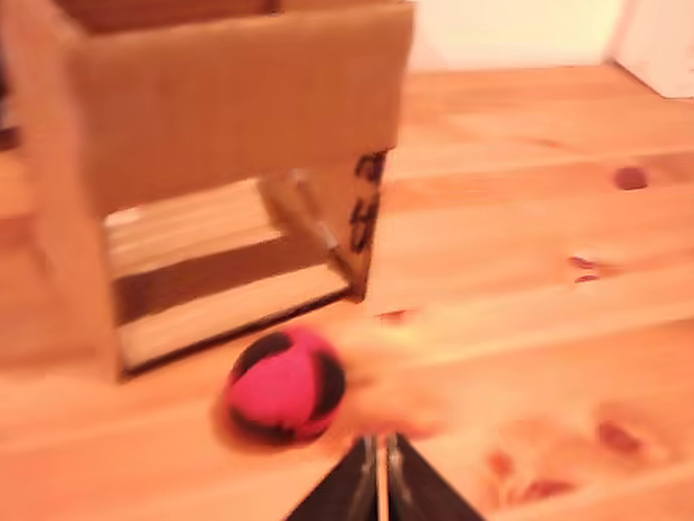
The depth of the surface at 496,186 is 0.54 metres.
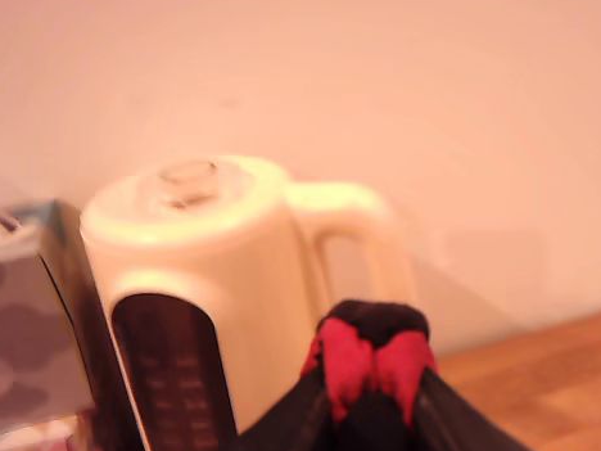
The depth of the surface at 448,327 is 0.59 metres.
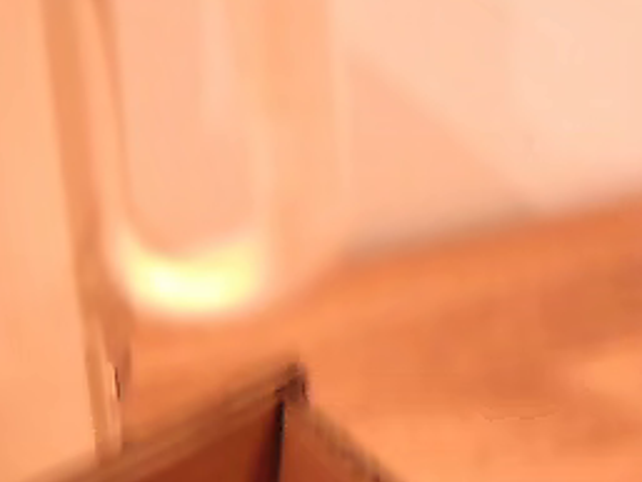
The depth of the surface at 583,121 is 0.54 metres.
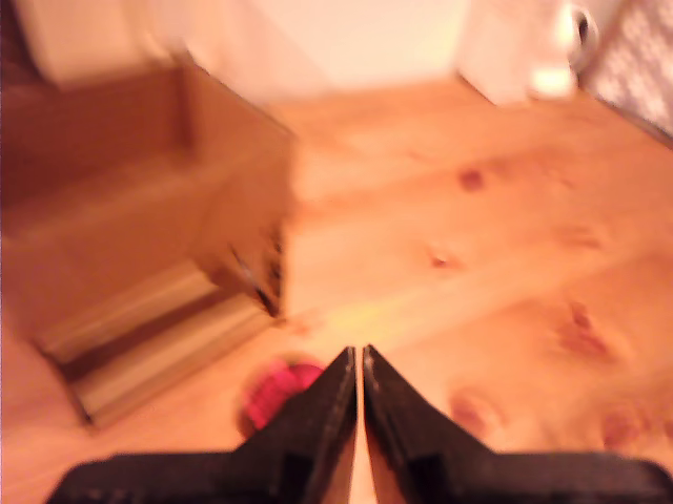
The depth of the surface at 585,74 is 0.71 metres.
